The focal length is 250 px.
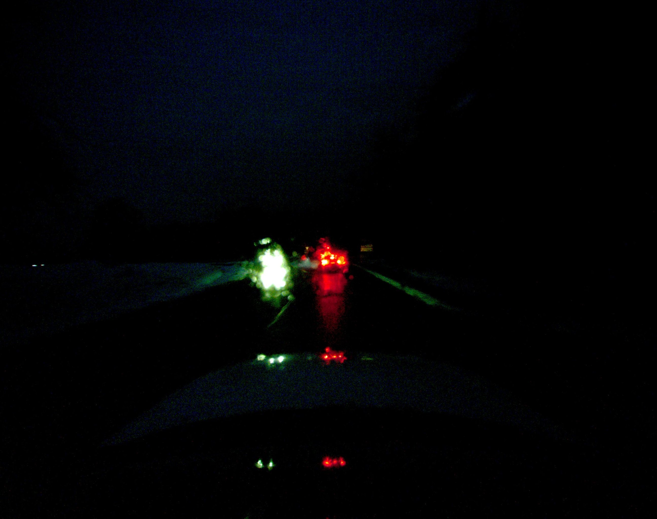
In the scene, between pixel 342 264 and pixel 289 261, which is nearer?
pixel 342 264

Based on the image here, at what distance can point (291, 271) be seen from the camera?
30.6m

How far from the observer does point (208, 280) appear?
18910 mm

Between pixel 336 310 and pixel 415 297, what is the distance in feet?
11.5

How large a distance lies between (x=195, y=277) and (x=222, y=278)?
7.33 feet

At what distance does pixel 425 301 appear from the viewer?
7906mm

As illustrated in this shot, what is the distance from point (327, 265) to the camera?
2362 centimetres

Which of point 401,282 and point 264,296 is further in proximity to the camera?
point 401,282

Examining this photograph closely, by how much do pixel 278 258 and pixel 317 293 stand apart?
90.2ft

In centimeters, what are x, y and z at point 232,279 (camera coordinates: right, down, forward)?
(-731, 150, 1778)

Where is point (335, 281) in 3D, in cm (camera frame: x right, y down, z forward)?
(13, 138, 1445)

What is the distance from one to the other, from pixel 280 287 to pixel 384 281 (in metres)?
5.74

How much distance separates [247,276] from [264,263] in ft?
49.0

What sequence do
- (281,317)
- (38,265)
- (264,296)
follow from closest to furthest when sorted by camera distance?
(281,317), (264,296), (38,265)

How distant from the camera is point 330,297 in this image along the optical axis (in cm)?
897

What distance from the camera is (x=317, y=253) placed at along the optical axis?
3111 centimetres

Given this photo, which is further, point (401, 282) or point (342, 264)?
point (342, 264)

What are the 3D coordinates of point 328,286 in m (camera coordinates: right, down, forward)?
(-0.26, 1.41, 12.43)

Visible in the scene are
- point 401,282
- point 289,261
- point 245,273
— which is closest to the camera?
point 401,282

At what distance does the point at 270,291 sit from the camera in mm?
10964

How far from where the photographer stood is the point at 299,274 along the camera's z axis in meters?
30.8

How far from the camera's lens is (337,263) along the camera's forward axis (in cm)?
2364

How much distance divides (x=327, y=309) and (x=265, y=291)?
194 inches
